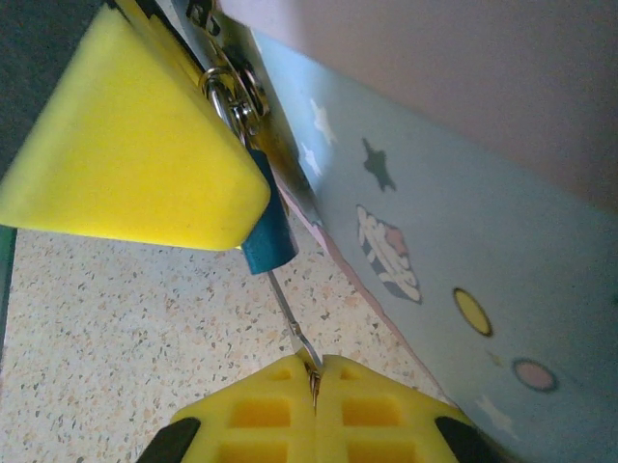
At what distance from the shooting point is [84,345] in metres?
0.201

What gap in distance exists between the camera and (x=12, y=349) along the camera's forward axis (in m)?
0.231

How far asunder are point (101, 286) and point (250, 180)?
192mm

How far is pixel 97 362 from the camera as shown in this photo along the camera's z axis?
0.626ft

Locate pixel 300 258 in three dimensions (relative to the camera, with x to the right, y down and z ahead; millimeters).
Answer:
(-4, 10, 161)

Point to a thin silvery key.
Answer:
(290, 323)

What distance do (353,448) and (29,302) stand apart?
0.883 feet

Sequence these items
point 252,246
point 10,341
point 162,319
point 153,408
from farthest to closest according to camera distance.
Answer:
point 10,341 > point 162,319 > point 153,408 > point 252,246

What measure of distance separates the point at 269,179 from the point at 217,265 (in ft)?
0.371

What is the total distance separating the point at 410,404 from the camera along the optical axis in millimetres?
67

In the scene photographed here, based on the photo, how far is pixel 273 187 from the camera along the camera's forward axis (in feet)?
0.253

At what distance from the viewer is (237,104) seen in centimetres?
8.1

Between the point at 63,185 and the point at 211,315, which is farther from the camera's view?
the point at 211,315

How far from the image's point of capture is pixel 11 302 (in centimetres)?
25.8

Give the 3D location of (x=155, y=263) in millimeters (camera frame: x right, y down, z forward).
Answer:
(-84, 15, 205)

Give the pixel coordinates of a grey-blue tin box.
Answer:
[435,222]

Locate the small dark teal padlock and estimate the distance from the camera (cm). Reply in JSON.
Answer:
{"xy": [267, 236], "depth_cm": 7.4}

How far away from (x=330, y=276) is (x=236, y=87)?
0.289 feet

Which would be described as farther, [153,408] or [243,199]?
[153,408]

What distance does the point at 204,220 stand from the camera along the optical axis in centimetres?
6.5
